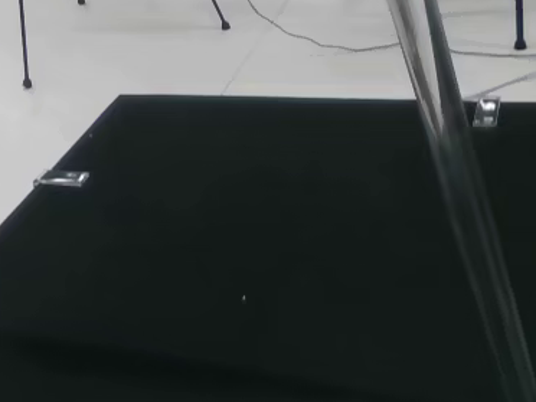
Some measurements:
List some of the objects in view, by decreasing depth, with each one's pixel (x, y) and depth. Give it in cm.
1. silver metal clip: [52, 177], 75.0 cm
2. silver metal clip: [487, 110], 72.3 cm

